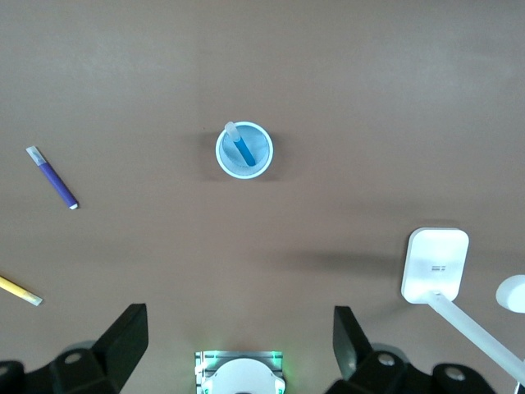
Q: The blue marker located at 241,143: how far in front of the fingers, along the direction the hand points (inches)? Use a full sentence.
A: For the fingertips to be even with the blue marker located at 241,143, the arm must advance 14.6in.
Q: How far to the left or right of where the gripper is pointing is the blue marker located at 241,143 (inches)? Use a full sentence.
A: The lateral shift required before the jaws line up with the blue marker located at 241,143 is 0.9in left.
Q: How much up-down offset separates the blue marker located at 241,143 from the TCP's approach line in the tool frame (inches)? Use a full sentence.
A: In the wrist view, the vertical jog that puts the tool tip in line with the blue marker located at 241,143 is 4.2in up.
